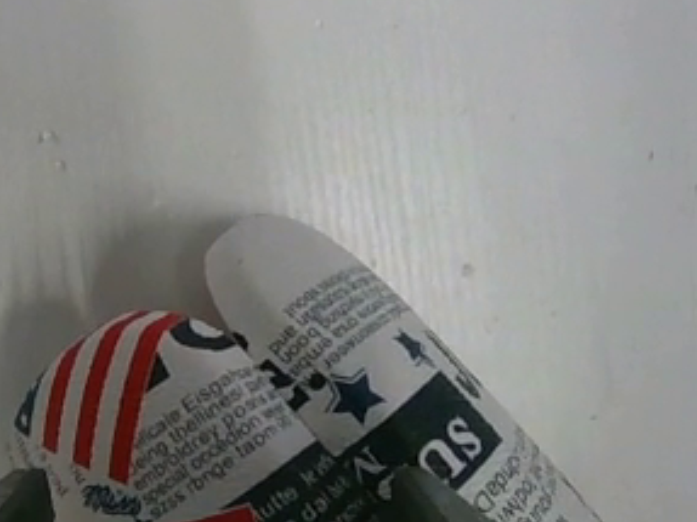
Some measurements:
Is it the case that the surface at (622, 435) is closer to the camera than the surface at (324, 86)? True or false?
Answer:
False.
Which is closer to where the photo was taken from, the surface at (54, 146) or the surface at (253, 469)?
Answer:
surface at (253, 469)
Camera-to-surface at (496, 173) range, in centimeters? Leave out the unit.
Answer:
23.8
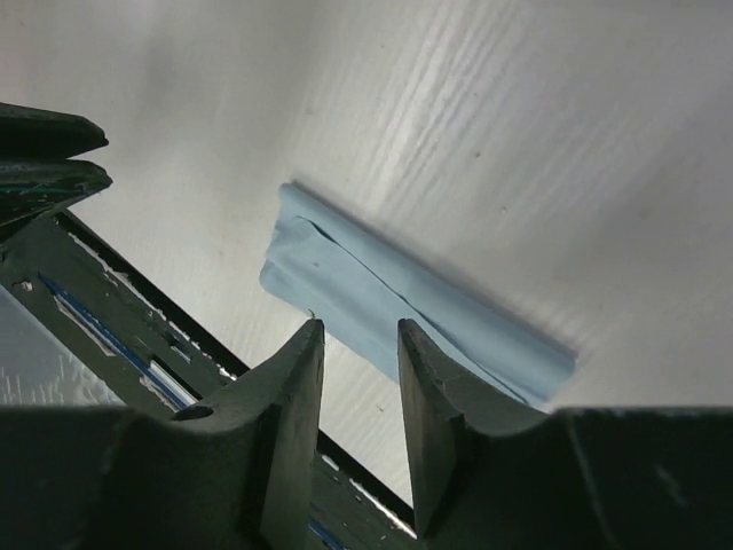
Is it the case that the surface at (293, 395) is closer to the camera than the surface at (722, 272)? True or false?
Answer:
True.
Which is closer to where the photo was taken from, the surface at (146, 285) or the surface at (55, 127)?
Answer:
surface at (55, 127)
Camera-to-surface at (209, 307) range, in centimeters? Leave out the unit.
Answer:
25.7
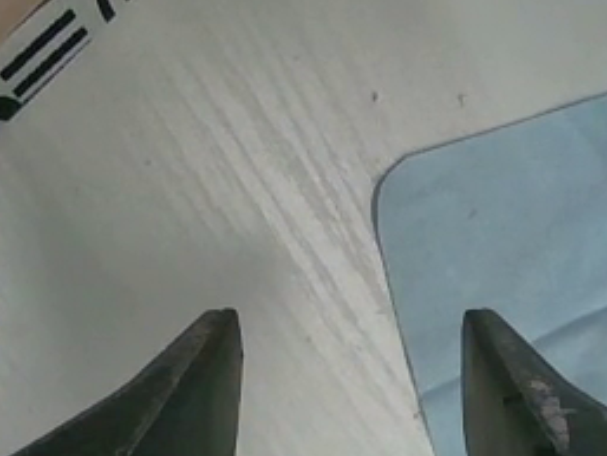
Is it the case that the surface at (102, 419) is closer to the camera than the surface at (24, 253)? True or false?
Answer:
True.
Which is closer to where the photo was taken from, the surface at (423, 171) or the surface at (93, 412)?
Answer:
surface at (93, 412)
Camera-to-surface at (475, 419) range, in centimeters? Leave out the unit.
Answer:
12.6
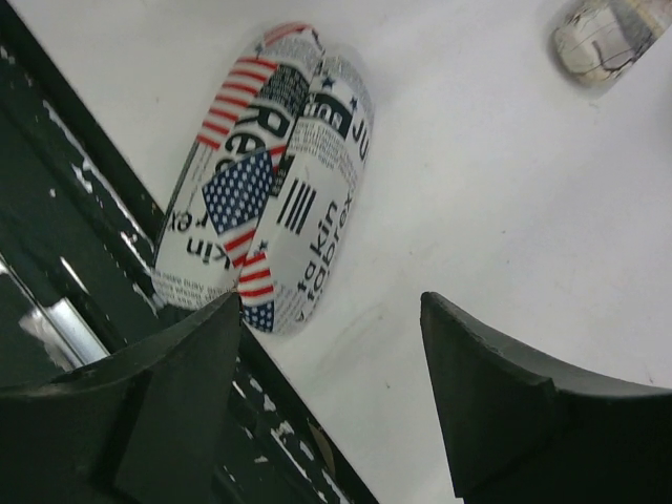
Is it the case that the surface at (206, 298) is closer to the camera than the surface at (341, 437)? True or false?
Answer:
True.
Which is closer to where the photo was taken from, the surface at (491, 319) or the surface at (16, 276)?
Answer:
surface at (16, 276)
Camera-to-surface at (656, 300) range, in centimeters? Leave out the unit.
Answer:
30.7
